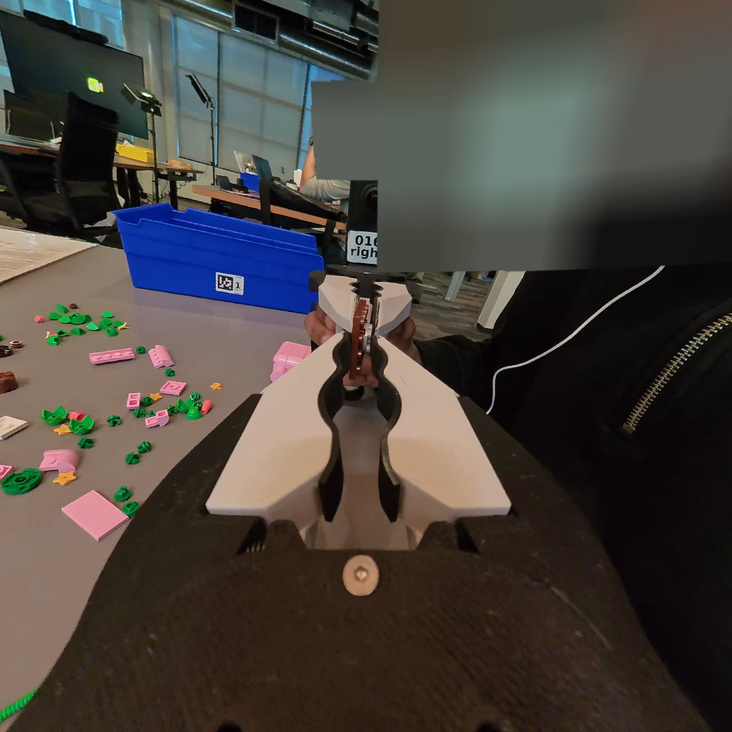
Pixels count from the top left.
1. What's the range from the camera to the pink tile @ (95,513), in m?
Approx. 0.176 m
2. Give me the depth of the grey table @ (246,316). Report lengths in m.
Approx. 0.465 m
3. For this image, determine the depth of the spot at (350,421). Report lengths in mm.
Approx. 308 mm
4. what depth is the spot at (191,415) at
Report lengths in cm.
Approx. 25.7 cm
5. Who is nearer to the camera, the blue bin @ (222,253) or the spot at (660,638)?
The spot at (660,638)
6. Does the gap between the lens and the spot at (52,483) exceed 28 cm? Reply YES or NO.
NO
